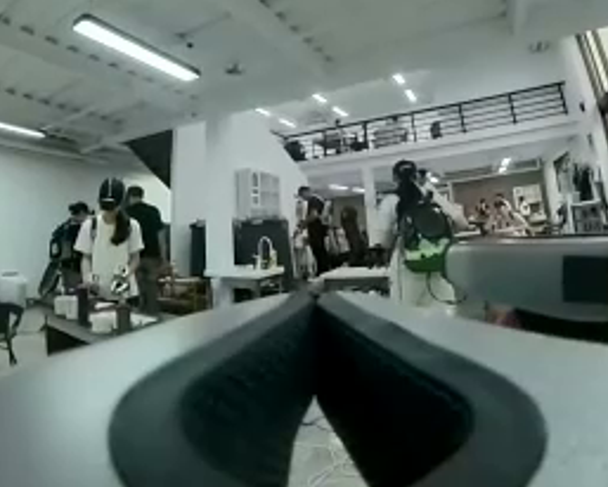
**Looking at this photo, what's the depth of the spot at <133, 41> (cm)?**
214 cm

**Looking at this photo, what's the depth of the spot at <559, 13> (cm)?**
228 cm

**Looking at this photo, what's the depth of the spot at <308, 29> (cm)?**
266 cm

**Looking at this photo, what's the depth of the spot at <251, 258> (cm)?**
406 cm

**Looking at this photo, what's the depth of the spot at <372, 36> (cm)?**
282 cm

